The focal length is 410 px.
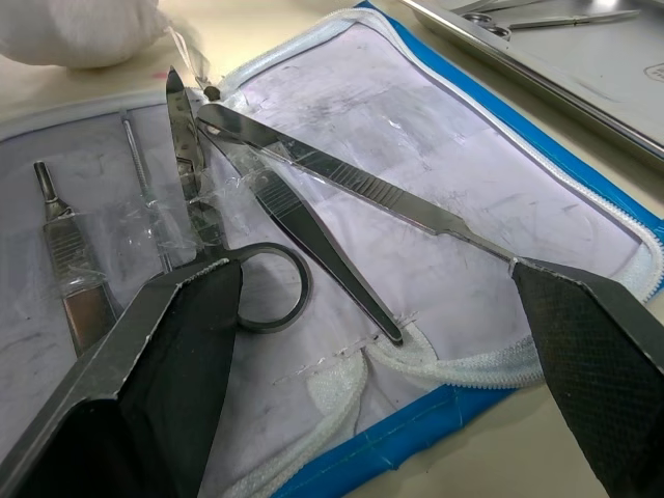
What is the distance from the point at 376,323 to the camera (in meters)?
0.097

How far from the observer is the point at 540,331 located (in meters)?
0.089

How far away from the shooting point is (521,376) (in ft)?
0.287

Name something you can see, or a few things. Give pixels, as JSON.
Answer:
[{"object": "ring-handled scissors", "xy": [209, 227]}]

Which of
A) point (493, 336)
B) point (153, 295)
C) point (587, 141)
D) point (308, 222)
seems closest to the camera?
point (153, 295)

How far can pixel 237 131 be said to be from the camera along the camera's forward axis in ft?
0.476

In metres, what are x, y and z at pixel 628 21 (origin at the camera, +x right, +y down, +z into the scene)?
(0.168, -0.129, 0.230)

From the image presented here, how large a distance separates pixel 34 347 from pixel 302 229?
7.2 centimetres

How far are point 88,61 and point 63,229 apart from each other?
4.27 inches

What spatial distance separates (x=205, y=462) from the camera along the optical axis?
0.247 feet

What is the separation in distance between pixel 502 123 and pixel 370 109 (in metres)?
0.048

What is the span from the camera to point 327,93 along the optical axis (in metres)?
0.161

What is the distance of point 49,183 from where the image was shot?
0.133 meters

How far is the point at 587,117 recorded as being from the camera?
14.5 cm

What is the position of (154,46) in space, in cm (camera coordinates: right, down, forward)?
(-9.5, -10.6, 21.2)

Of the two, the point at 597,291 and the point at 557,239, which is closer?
the point at 597,291

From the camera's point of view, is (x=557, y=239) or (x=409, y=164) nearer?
(x=557, y=239)

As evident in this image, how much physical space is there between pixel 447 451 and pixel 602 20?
10.37 inches
